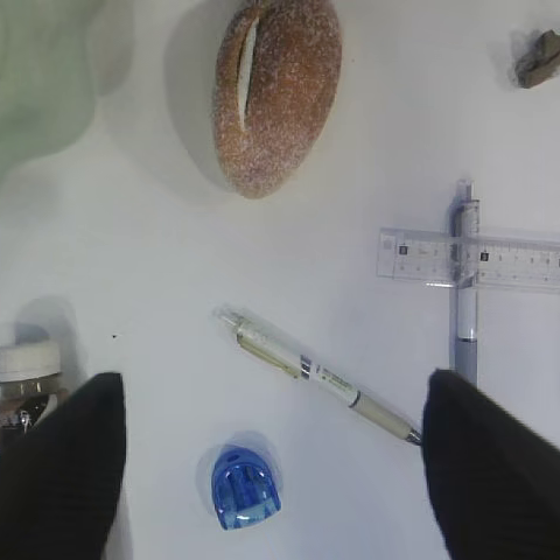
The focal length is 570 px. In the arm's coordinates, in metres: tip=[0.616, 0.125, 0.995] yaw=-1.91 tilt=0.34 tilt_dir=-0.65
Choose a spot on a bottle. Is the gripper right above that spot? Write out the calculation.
Bottle: pixel (27, 368)
Spot straight below the gripper: (230, 298)
Gap right in the image ≈ -0.103 m
Gap up in the image ≈ -0.030 m
Image right, in the arm's axes = (cos(yaw), sin(yaw)) = (cos(-1.91), sin(-1.91)) = (-0.333, -0.943)
Image up, in the arm's axes = (-sin(yaw), cos(yaw)) = (0.943, -0.333)
Move = gap right * image right + gap up * image up = -0.103 * (-0.333, -0.943) + (-0.030) * (0.943, -0.333) = (0.006, 0.107) m
Goal = tip + move = (0.616, 0.125) + (0.006, 0.107) = (0.622, 0.232) m
Distance to move = sqrt(0.006^2 + 0.107^2) = 0.107 m
Lined up (within 0.02 m)? 0.107 >= 0.02, so no
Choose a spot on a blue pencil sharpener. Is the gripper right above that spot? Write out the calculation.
Blue pencil sharpener: pixel (243, 484)
Spot straight below the gripper: (230, 298)
Gap right in the image ≈ 0.007 m
Gap up in the image ≈ -0.103 m
Image right, in the arm's axes = (cos(yaw), sin(yaw)) = (cos(-1.91), sin(-1.91)) = (-0.333, -0.943)
Image up, in the arm's axes = (-sin(yaw), cos(yaw)) = (0.943, -0.333)
Move = gap right * image right + gap up * image up = 0.007 * (-0.333, -0.943) + (-0.103) * (0.943, -0.333) = (-0.099, 0.028) m
Goal = tip + move = (0.616, 0.125) + (-0.099, 0.028) = (0.517, 0.153) m
Distance to move = sqrt((-0.099)^2 + 0.028^2) = 0.103 m
Lined up (within 0.02 m)? 0.103 >= 0.02, so no
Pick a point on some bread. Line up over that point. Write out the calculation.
Bread: pixel (281, 47)
Spot straight below the gripper: (230, 298)
Gap right in the image ≈ 0.022 m
Gap up in the image ≈ 0.125 m
Image right, in the arm's axes = (cos(yaw), sin(yaw)) = (cos(-1.91), sin(-1.91)) = (-0.333, -0.943)
Image up, in the arm's axes = (-sin(yaw), cos(yaw)) = (0.943, -0.333)
Move = gap right * image right + gap up * image up = 0.022 * (-0.333, -0.943) + 0.125 * (0.943, -0.333) = (0.111, -0.062) m
Goal = tip + move = (0.616, 0.125) + (0.111, -0.062) = (0.727, 0.063) m
Distance to move = sqrt(0.111^2 + (-0.062)^2) = 0.127 m
Lined up to begin with (within 0.02 m)? 0.127 >= 0.02, so no
